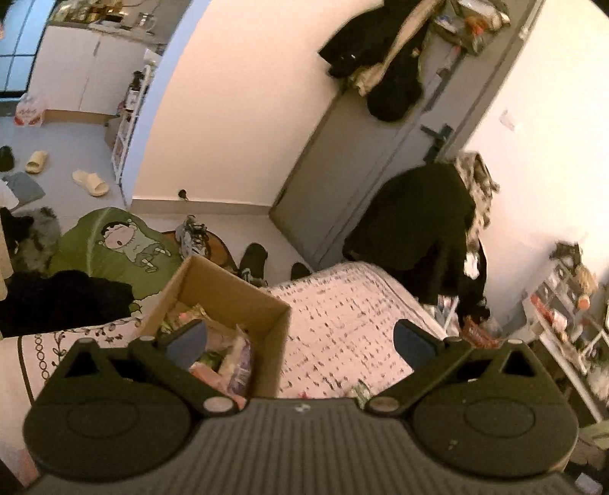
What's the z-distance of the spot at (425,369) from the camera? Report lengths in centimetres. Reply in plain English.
From the lens, the spot at (425,369) is about 7.4 cm away.
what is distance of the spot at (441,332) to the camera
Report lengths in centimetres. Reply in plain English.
From the lens, the spot at (441,332) is about 68.0 cm away.
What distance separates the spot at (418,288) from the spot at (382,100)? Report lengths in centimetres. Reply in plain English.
Straight-line distance, the spot at (418,288) to the spot at (382,100): 91.1 cm.
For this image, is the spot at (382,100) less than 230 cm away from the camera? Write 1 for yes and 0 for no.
1
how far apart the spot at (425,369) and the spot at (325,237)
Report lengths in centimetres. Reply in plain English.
The distance from the spot at (425,369) to the spot at (325,237) is 147.5 cm.
